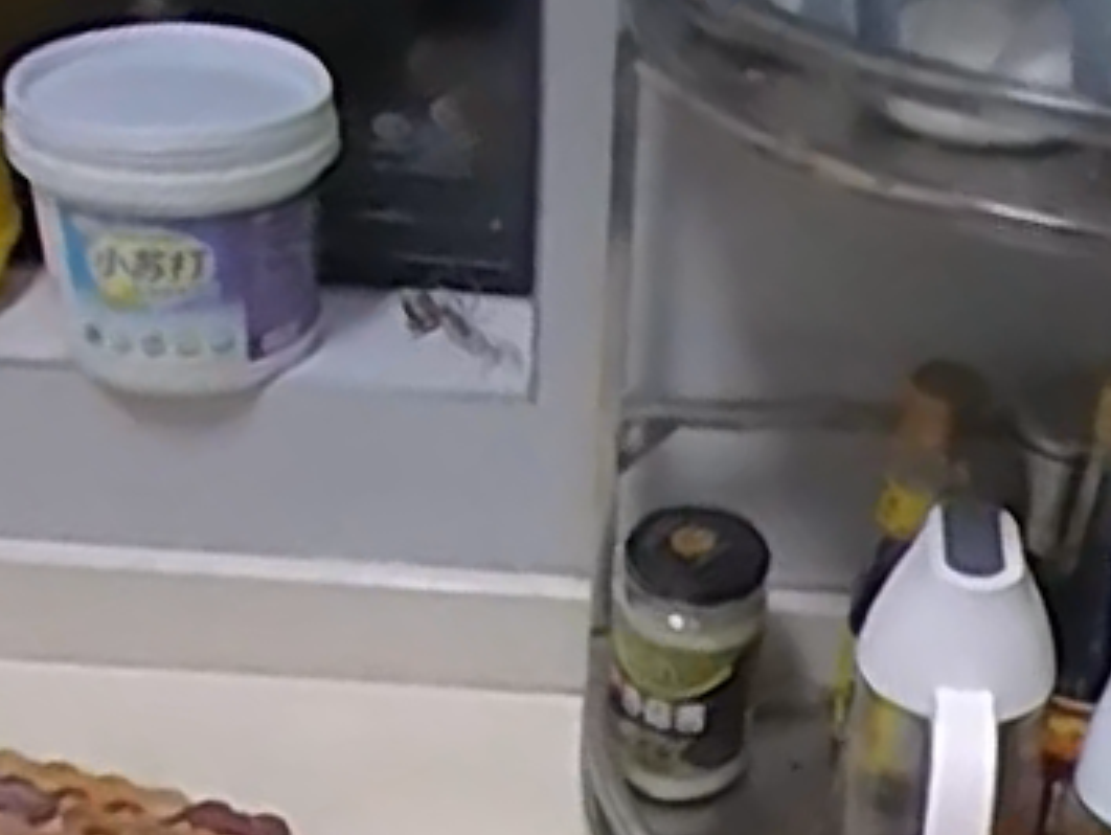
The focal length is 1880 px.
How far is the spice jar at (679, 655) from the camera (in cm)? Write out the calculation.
Edge pixels: (699, 505), (669, 805)
Physical size ≈ 12.7 cm
Apparent size = √((699 - 669)² + (805 - 505)²) = 301 px
Depth = focal length × physical size / apparent size = 1880 × 12.7 / 301 = 79.3 cm
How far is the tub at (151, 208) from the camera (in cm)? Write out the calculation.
Edge pixels: (170, 20), (170, 396)
Physical size ≈ 15.8 cm
Apparent size = 396 - 20 = 376 px
Depth = focal length × physical size / apparent size = 1880 × 15.8 / 376 = 79.0 cm
